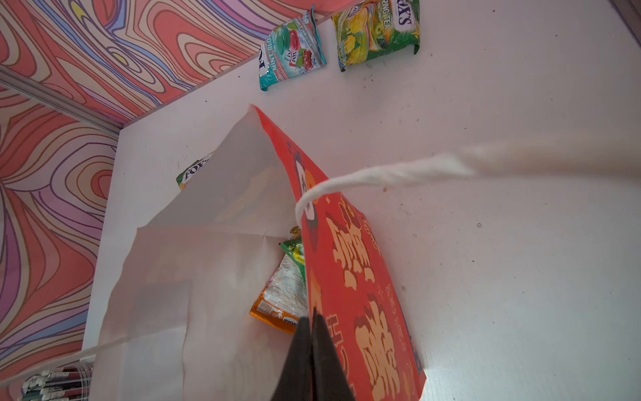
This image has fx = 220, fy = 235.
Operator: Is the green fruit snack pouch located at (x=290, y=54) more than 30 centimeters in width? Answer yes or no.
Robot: No
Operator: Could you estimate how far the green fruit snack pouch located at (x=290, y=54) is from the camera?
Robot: Approx. 46.2 centimeters
